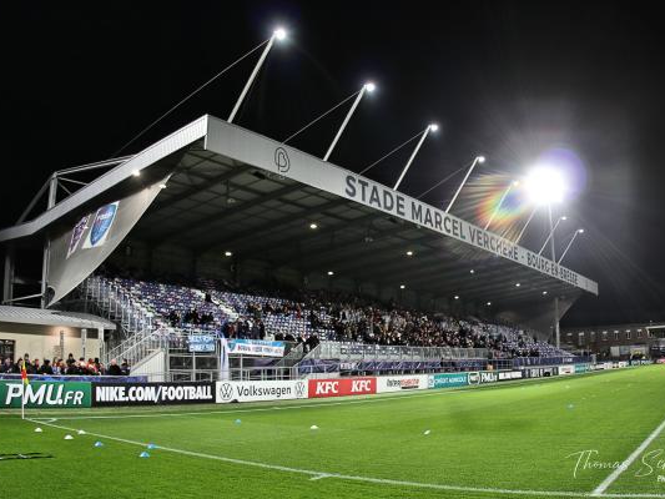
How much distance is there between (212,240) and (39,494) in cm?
3381

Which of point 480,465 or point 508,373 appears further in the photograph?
point 508,373

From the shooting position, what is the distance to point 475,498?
6.62m

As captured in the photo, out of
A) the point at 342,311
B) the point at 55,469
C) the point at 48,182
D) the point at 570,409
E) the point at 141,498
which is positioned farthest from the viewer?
the point at 342,311

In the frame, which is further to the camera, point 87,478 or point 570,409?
point 570,409

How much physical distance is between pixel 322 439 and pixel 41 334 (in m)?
21.9

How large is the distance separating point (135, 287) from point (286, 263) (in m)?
15.7

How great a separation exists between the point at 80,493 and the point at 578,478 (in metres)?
6.15

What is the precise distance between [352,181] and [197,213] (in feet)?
31.9

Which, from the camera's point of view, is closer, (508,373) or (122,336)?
(122,336)

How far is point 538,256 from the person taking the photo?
186 feet

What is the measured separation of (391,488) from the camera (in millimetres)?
7281

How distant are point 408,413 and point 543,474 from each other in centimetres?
1144

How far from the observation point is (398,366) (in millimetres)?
38072

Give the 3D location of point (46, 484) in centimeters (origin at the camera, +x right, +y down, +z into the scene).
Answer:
(-360, 296, 755)

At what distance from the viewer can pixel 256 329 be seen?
32209 millimetres

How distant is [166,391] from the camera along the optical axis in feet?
76.5

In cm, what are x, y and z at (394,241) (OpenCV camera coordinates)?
(450, -58, 4310)

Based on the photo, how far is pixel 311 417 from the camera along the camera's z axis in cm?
1872

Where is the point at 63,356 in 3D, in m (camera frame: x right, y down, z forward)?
(-13.31, 5.27, 29.60)

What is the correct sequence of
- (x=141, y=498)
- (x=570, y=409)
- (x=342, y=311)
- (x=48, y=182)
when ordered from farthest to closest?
(x=342, y=311), (x=48, y=182), (x=570, y=409), (x=141, y=498)

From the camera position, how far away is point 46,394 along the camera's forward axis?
1989cm

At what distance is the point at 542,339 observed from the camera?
7948cm
